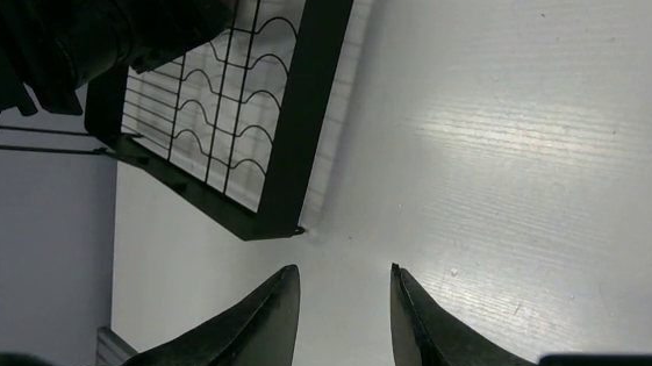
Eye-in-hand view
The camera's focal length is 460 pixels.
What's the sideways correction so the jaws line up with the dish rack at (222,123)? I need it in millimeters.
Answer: left by 148 millimeters
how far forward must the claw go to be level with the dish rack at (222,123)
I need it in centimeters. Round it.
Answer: 32 centimeters
